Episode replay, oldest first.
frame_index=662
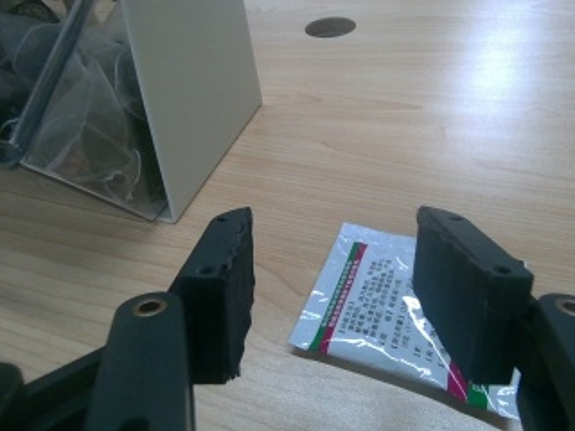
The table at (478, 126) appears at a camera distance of 24.2 cm.
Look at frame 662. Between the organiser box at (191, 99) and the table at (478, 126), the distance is 17.5 cm.
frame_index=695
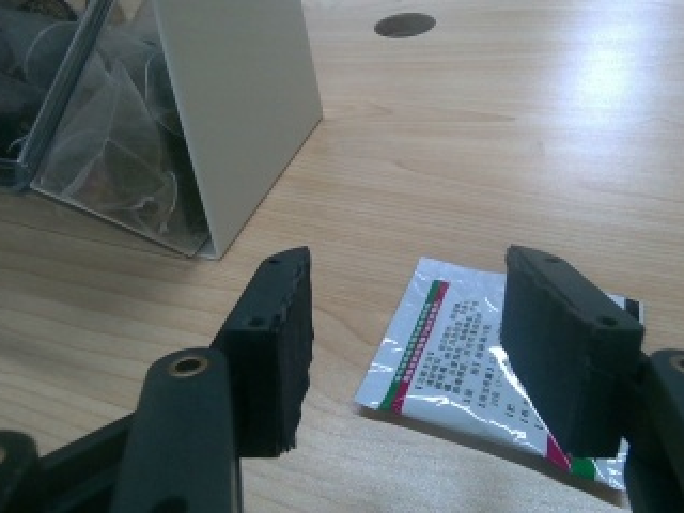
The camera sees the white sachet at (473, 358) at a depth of 15.4 cm.
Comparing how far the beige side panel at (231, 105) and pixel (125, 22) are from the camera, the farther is the beige side panel at (231, 105).
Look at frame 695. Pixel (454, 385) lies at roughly 14.9 cm from the camera.
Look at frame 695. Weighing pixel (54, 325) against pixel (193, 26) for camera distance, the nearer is pixel (193, 26).
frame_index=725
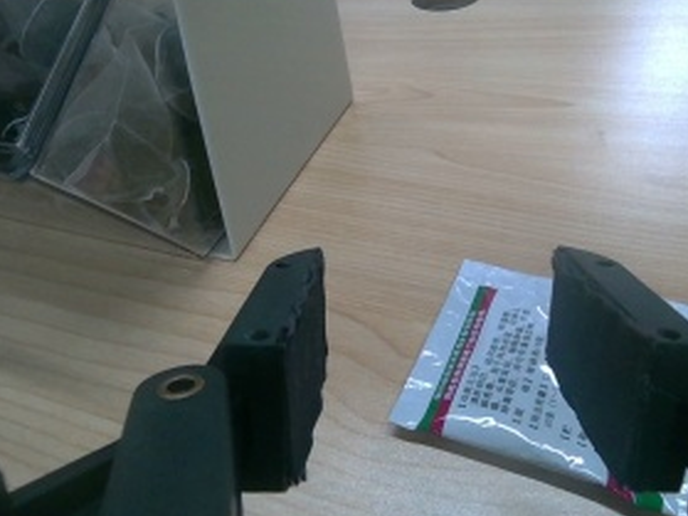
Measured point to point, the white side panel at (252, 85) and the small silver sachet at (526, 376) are 14.8 cm apart.
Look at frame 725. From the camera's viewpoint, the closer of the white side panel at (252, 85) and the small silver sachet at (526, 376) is the small silver sachet.
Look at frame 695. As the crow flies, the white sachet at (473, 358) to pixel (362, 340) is 4.3 cm.
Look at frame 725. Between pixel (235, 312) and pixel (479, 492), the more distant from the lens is pixel (235, 312).
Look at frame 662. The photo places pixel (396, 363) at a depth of 14.4 cm.
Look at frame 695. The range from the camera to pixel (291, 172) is 25.7 cm.
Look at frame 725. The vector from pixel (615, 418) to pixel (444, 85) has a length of 24.8 cm.
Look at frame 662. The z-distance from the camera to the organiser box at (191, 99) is 21.2 cm.
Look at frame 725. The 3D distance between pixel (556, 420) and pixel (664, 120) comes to 17.0 cm.
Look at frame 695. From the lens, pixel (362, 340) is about 17.7 cm away.
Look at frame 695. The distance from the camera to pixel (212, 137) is 19.8 cm.
